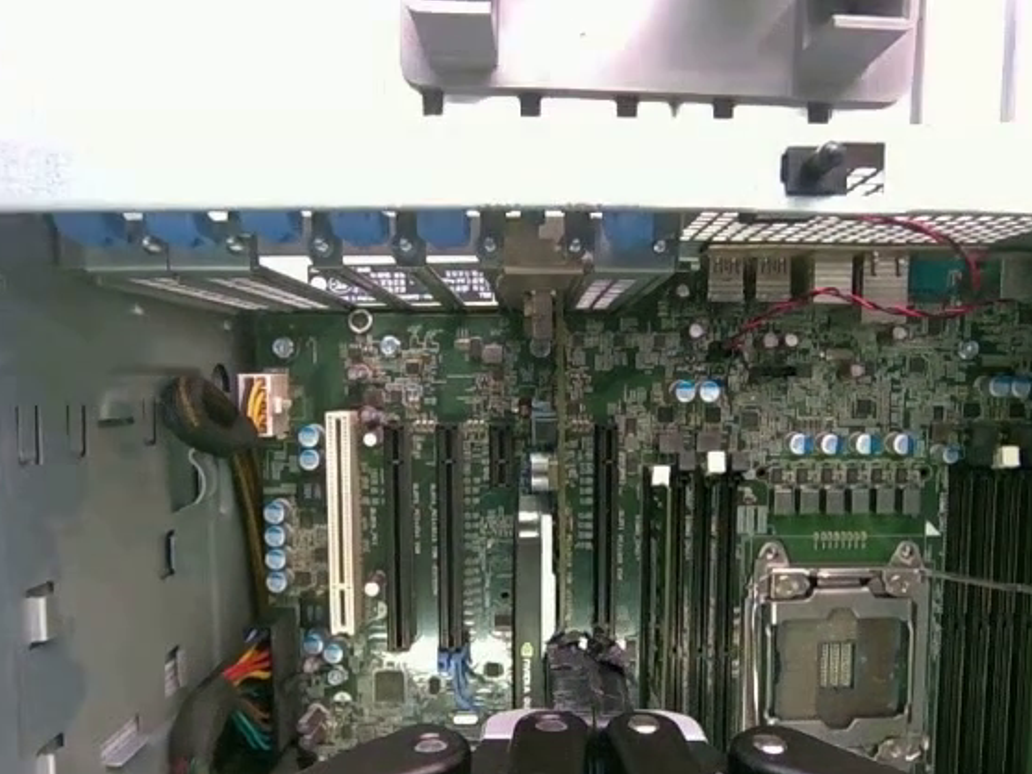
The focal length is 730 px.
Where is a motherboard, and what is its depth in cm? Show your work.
Position in the image: (692, 489)
Endpoints: (265, 511), (949, 511)
Apparent size = 949 - 265 = 684 px
Actual size ≈ 27.2 cm
Depth = focal length · actual size / apparent size = 730 · 27.2 / 684 = 29.0 cm
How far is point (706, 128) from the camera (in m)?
0.134
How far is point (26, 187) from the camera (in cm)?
13.2
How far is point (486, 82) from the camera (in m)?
0.293
